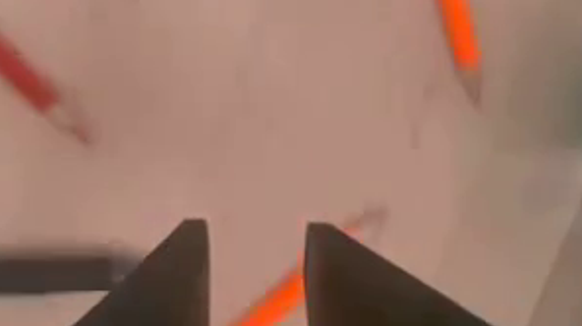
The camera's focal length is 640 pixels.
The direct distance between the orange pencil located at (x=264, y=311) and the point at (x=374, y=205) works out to 5.1 centimetres.
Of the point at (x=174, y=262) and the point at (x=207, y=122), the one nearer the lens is the point at (x=174, y=262).
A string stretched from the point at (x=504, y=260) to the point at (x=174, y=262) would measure 17.7 centimetres.
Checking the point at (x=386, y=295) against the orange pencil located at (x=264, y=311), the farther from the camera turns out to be the orange pencil located at (x=264, y=311).
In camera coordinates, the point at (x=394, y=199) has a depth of 22.0 centimetres.
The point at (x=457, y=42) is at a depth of 21.5 centimetres.
